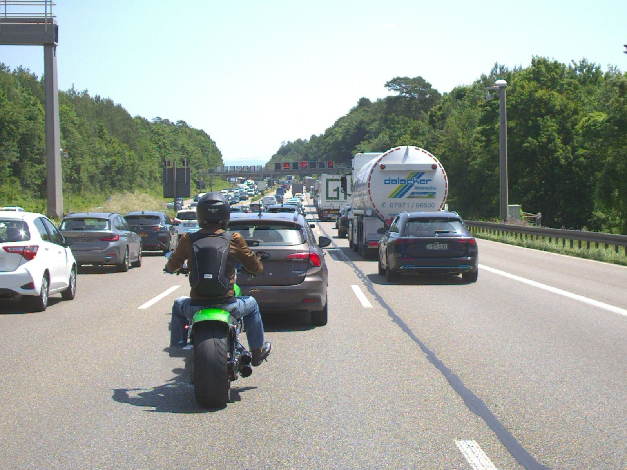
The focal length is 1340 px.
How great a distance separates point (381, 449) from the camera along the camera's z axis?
866cm

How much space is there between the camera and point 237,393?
1014cm

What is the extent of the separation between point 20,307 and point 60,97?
79.2ft

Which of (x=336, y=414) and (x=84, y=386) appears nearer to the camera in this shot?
(x=336, y=414)

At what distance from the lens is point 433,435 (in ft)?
30.0

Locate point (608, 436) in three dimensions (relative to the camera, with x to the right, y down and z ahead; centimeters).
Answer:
(202, 137, 920)

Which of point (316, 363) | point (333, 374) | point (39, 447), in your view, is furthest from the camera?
point (316, 363)

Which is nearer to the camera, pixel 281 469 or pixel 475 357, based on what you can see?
pixel 281 469

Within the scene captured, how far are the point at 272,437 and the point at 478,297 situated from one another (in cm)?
1458

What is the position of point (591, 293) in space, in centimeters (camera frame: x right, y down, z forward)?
(502, 106, 2419)

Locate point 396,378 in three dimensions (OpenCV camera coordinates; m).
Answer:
(0.76, 1.31, 12.26)

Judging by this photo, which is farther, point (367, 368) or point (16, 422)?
point (367, 368)

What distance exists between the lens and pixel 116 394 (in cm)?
1070

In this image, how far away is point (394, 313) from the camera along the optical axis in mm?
19790

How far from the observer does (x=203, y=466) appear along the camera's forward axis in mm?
8072

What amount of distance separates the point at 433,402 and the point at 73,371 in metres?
3.76

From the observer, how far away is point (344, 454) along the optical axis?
8560 millimetres

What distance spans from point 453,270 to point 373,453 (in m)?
18.4

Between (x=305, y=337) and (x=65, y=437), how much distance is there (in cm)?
719

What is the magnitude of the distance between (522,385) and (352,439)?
336 centimetres

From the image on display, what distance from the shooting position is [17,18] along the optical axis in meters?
43.8

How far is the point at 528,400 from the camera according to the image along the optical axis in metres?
11.0

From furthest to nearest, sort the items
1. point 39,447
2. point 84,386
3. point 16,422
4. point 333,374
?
point 333,374
point 84,386
point 16,422
point 39,447
